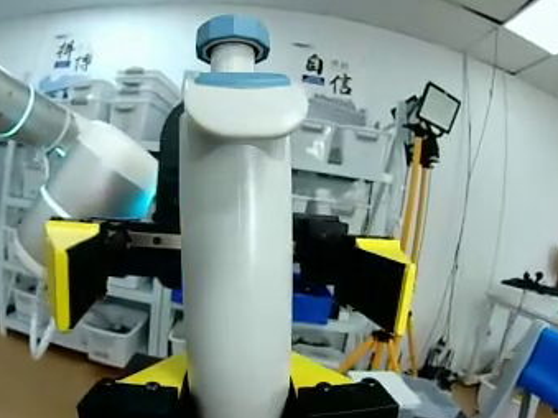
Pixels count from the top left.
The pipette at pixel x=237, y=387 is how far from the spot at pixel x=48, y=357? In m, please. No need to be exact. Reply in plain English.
Between the spot at pixel x=48, y=357 and the pipette at pixel x=237, y=387, the distance is 2.28m.

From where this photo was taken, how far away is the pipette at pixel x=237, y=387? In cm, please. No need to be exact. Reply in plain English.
The camera is separated from the pipette at pixel x=237, y=387 by 7cm.

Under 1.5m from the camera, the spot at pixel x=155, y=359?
yep

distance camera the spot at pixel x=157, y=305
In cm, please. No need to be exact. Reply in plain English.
From the viewpoint of this photo, the spot at pixel x=157, y=305 is 178cm away.

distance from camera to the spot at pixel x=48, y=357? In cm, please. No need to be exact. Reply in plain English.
Relative to the camera, the spot at pixel x=48, y=357 sits at a depth of 165cm.

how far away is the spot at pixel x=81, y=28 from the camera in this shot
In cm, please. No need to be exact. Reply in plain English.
The spot at pixel x=81, y=28 sits 226cm from the camera.

